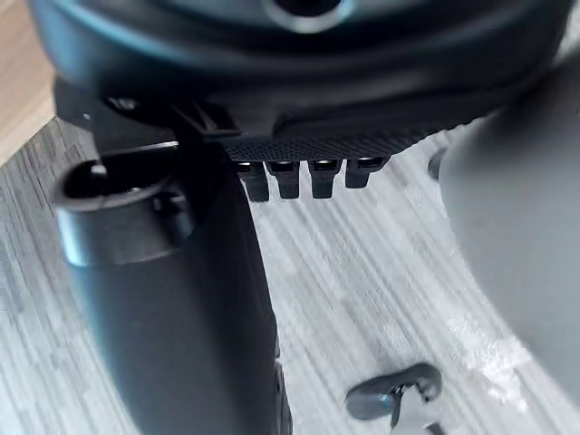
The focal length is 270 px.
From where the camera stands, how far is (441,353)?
1.697 feet

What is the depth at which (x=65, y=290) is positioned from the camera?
75.6 cm

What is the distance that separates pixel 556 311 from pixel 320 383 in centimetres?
54.5

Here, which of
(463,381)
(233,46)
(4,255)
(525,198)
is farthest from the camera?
(4,255)

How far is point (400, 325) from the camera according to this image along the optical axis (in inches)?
21.19

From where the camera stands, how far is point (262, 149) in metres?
0.071

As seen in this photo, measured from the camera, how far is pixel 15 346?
0.794 m

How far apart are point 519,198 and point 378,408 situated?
0.562 meters

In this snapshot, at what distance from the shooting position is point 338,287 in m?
0.571

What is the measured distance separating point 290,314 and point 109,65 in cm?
59.2

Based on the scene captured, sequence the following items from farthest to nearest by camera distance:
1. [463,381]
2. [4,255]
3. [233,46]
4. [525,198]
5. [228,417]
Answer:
[4,255]
[463,381]
[525,198]
[228,417]
[233,46]

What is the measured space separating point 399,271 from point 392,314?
3.43 inches

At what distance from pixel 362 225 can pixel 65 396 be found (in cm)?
92.2

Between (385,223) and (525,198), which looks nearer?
(525,198)

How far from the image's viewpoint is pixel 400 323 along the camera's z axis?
53.9cm

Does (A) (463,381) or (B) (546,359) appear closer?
(B) (546,359)

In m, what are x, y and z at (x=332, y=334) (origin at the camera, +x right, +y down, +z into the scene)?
(0.075, 0.238, 0.566)

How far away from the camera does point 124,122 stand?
47 mm

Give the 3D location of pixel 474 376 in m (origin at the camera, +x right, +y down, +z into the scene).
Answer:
(0.330, 0.289, 0.502)

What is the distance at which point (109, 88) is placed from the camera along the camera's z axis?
1.80 inches

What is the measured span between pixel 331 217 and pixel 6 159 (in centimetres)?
100.8

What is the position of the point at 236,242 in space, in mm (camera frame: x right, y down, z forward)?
(-13, 5, 59)

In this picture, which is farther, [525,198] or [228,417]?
[525,198]
